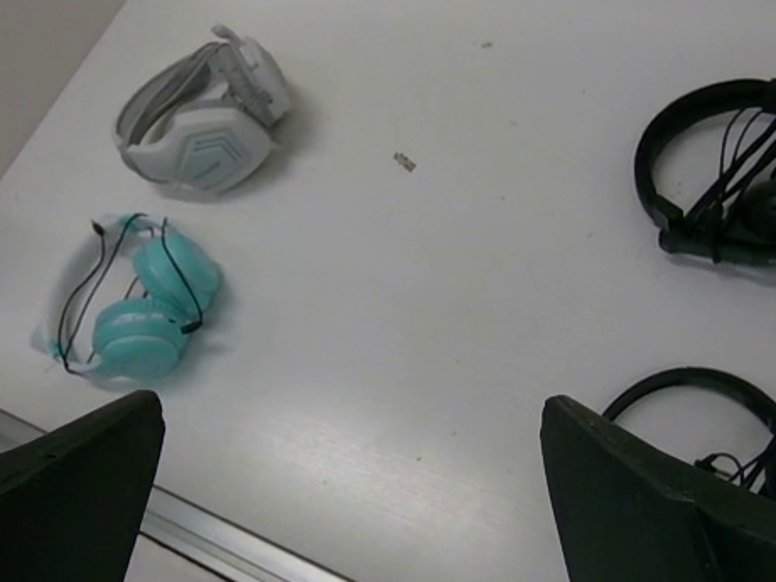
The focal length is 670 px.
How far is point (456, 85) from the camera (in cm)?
69.9
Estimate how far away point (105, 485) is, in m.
0.119
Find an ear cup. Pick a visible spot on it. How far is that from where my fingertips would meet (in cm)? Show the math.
Where the fingertips would meet: pixel (348, 409), depth ≈ 14.9 cm
Ear cup: pixel (140, 341), depth ≈ 59.7 cm
Ahead = object depth - fingertip depth = 59.7 - 14.9 = 44.8 cm
Right of the fingertips ≈ -20.5 cm
Down from the fingertips ≈ -0.3 cm
Total distance = sqrt(ahead^2 + right^2 + down^2) = sqrt(44.8^2 + (-20.5)^2 + (-0.3)^2) = 49.3 cm
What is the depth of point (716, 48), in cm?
62.3
